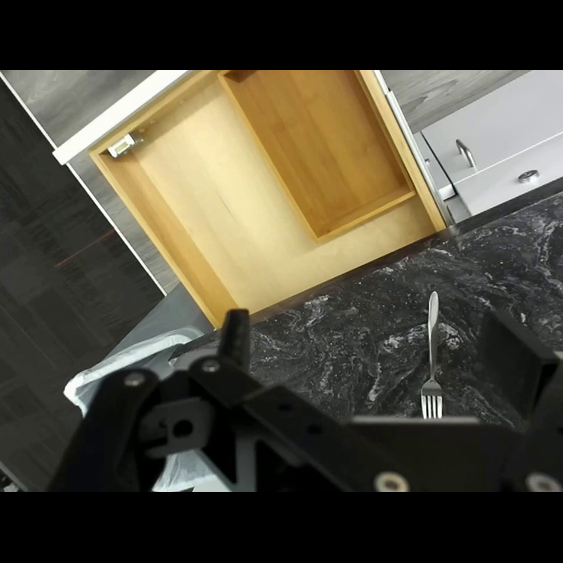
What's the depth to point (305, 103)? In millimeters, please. about 581 millimeters
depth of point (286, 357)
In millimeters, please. about 601 millimeters
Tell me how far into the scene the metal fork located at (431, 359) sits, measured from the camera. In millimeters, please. about 554 millimeters
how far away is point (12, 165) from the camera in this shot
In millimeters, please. about 1542 millimeters
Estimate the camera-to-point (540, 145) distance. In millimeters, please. about 600 millimeters
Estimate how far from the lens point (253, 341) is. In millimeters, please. about 601 millimeters
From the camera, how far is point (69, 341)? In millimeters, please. about 1874 millimeters
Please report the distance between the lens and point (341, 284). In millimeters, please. about 539 millimeters
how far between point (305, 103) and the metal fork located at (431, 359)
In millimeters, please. about 378 millimeters
